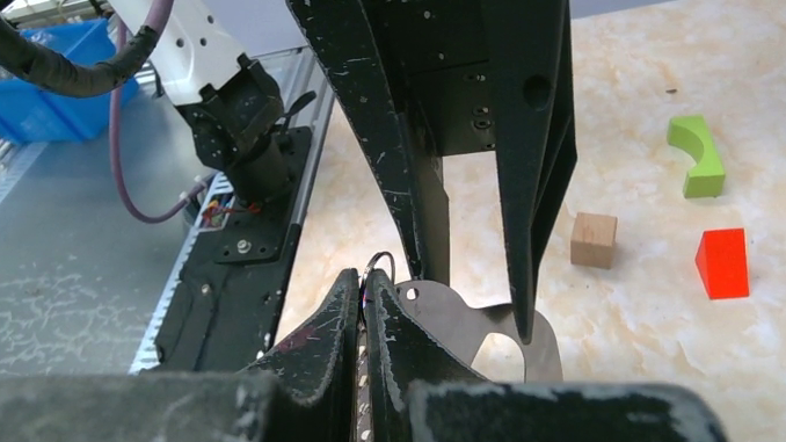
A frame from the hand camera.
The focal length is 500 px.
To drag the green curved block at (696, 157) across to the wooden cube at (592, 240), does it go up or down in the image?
Down
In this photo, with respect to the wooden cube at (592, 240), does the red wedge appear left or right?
Right
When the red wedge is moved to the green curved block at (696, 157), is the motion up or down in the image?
Up
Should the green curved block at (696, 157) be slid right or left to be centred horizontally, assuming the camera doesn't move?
Left
